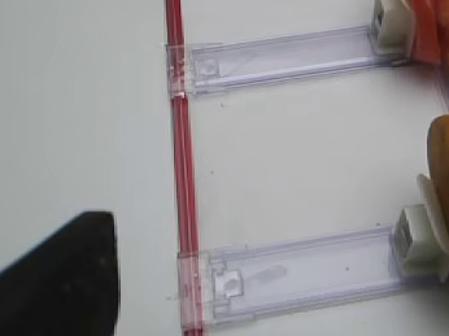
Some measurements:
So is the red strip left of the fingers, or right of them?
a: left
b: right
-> a
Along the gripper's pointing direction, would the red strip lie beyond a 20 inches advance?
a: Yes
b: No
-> b
